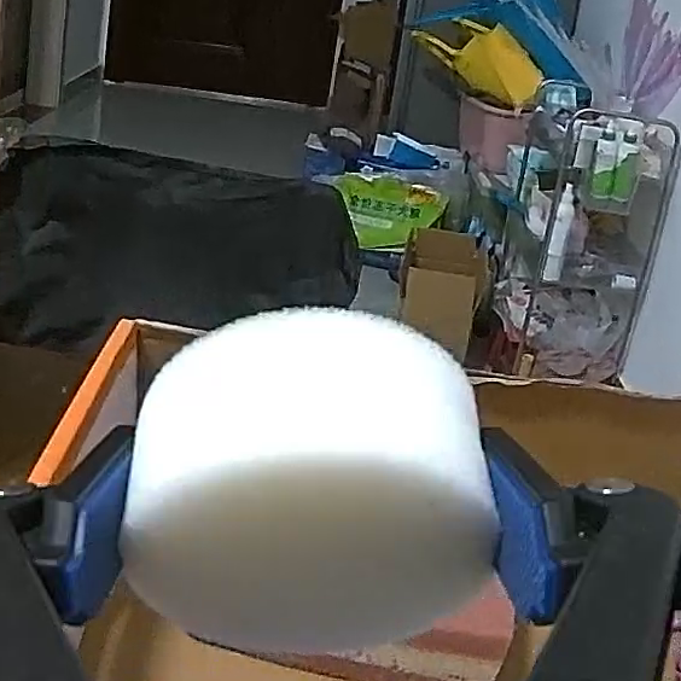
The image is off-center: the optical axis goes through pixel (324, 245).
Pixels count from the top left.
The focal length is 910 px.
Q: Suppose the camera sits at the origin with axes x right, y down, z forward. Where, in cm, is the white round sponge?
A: -0.1, 3.7, 11.7
